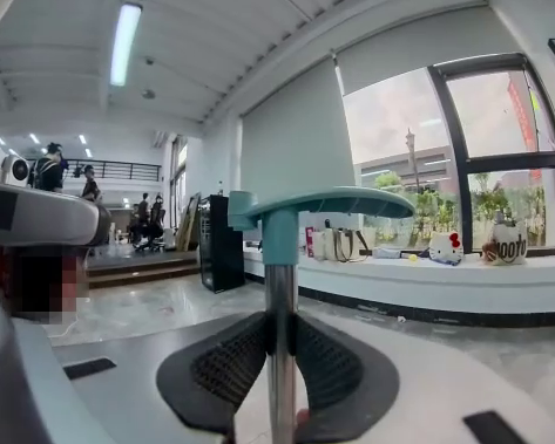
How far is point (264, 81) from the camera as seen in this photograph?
2.096 m

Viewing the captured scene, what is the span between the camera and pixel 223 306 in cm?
148.8

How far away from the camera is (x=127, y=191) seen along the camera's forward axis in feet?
20.316

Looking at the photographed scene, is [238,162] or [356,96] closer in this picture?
[356,96]

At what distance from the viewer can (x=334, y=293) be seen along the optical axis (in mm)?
1382

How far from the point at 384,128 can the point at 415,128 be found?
27.5cm

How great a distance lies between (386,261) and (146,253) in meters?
3.903

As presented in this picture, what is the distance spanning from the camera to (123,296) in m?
1.540

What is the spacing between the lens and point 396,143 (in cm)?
127.4

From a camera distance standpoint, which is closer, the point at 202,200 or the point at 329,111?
the point at 329,111

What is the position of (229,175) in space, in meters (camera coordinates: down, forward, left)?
(-0.730, 2.662, 0.748)

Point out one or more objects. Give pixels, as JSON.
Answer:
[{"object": "window ledge", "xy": [466, 271]}, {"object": "teal handle", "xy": [320, 204]}, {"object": "pole", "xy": [281, 273]}]

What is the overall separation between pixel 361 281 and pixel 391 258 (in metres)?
0.315

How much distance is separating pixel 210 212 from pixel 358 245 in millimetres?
1500

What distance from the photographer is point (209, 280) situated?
76.03 inches

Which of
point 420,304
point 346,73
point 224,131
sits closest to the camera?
point 420,304

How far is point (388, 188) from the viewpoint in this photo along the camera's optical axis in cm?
134.8

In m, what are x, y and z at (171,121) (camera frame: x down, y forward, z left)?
(-1.963, 2.894, 2.054)
